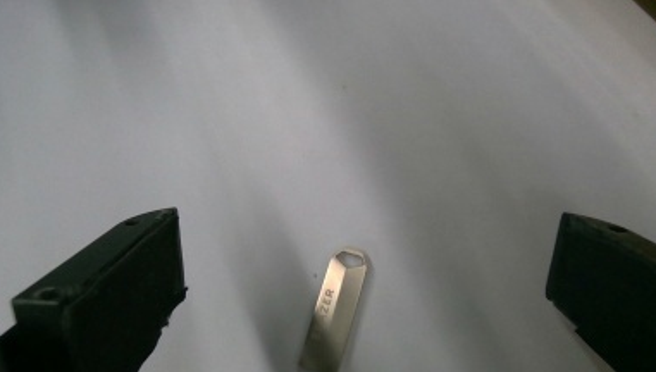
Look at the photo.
What is the distance between the camera and the surface at [6, 250]? 13.5 cm.
Camera-to-surface at [131, 207] range? 13.7 cm.
how far away is the surface at [219, 176] from the camera in this shot 13.9 cm.
The surface at [567, 162]: more than 20 cm from the lens or not? Nope.
Tell me the distance between the surface at [131, 207] and the surface at [229, 66]. 6.9 cm.
